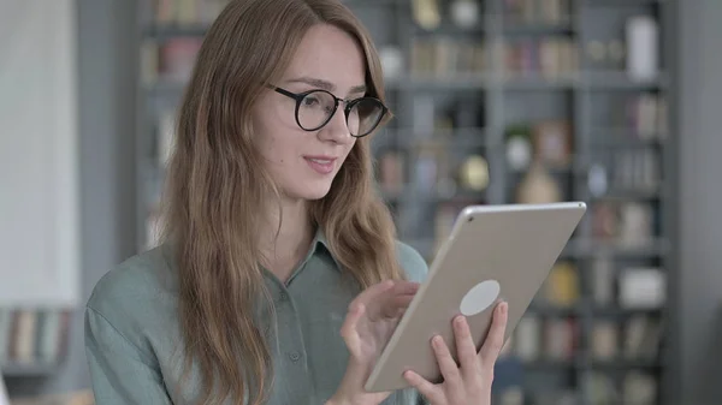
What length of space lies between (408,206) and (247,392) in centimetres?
519

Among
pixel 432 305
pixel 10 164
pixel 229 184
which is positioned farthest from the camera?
pixel 10 164

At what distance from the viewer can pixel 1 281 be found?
609 centimetres

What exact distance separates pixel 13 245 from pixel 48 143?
602mm

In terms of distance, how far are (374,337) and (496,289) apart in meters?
0.18

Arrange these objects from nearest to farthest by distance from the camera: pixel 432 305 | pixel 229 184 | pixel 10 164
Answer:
1. pixel 432 305
2. pixel 229 184
3. pixel 10 164

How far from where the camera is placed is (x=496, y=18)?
21.9 ft

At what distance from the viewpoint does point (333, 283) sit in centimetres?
178

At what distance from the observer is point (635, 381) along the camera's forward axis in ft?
22.1

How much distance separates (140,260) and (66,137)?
4.79 m

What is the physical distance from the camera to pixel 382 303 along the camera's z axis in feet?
4.93

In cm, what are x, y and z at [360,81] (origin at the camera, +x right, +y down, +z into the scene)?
(0, -19, 169)

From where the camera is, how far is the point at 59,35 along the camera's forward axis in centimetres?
621

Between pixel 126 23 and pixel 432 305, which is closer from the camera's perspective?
pixel 432 305

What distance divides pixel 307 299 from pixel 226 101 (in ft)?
1.11

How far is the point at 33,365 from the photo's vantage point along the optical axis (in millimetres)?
6090

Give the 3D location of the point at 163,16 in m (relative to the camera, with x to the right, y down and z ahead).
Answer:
(-1.17, -1.11, 6.52)

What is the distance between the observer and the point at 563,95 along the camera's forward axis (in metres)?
6.91

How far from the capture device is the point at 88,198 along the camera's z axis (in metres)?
6.58

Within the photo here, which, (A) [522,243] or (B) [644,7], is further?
(B) [644,7]

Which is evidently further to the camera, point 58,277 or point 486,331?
point 58,277

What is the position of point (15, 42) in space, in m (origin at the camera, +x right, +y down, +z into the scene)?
(-1.92, -0.89, 6.09)

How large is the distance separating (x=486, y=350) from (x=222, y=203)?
47cm
